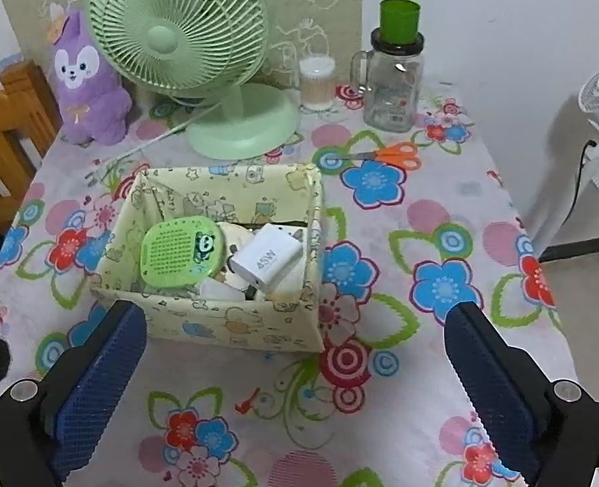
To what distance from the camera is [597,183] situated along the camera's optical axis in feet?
2.06

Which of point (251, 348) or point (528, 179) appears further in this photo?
point (528, 179)

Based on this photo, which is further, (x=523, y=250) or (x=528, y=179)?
(x=528, y=179)

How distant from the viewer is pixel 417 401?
34.9 cm

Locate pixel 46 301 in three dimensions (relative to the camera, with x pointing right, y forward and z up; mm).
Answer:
(-313, 432, -82)

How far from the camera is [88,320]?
41.8 centimetres

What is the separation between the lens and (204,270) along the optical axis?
38.1cm

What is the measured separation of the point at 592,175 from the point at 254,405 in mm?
729

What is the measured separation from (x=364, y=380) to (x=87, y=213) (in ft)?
1.40

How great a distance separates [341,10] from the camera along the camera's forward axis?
55.3 cm

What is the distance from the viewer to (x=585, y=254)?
124.6 centimetres

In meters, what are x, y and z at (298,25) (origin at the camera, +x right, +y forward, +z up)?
(-0.001, 0.574, 0.342)

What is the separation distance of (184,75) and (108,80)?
0.726 feet

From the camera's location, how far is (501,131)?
75.8 cm

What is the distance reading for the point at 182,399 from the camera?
0.36 m

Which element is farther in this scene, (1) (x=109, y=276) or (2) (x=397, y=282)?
(2) (x=397, y=282)

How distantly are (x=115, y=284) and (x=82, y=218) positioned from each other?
0.703 ft

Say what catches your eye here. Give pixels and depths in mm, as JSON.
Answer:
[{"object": "yellow patterned box", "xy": [225, 320], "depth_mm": 327}, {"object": "flowered table", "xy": [363, 435], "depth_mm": 336}, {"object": "green desk fan", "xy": [178, 22], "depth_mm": 345}, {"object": "white charger block", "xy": [265, 258], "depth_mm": 388}]
